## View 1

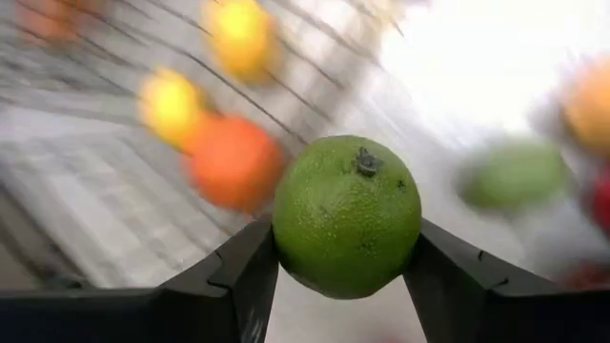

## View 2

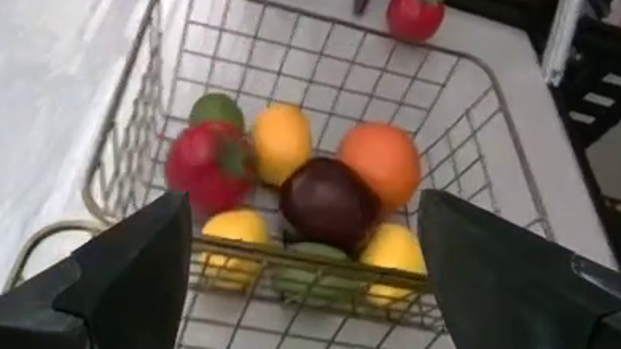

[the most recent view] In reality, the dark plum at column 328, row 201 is 74 mm wide.
